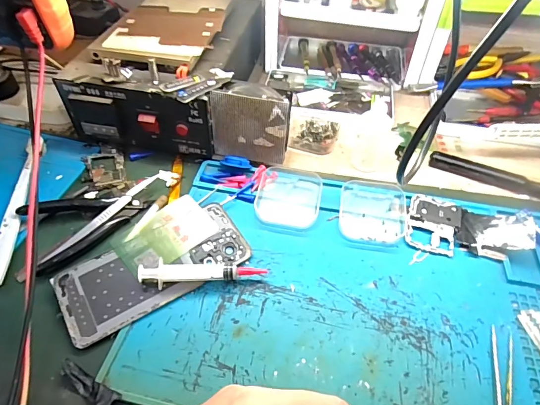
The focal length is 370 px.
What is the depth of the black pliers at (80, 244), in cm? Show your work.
Opposite edges: (17, 281), (153, 200)
Physical size across the line of sight: about 15.6 cm
Size in pixels = sqrt((153 - 17)^2 + (281 - 200)^2) = 158 px
Depth = focal length * physical size / size in pixels = 370 * 15.6 / 158 = 36.5 cm
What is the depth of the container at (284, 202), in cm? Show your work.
Opposite edges: (254, 198), (321, 198)
Physical size across the line of sight: about 6.8 cm
Size in pixels = 321 - 254 = 67 px
Depth = focal length * physical size / size in pixels = 370 * 6.8 / 67 = 37.6 cm
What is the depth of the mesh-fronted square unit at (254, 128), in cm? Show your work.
Opposite edges: (249, 82), (249, 160)
Physical size across the line of sight: about 8.4 cm
Size in pixels = 160 - 82 = 78 px
Depth = focal length * physical size / size in pixels = 370 * 8.4 / 78 = 39.8 cm
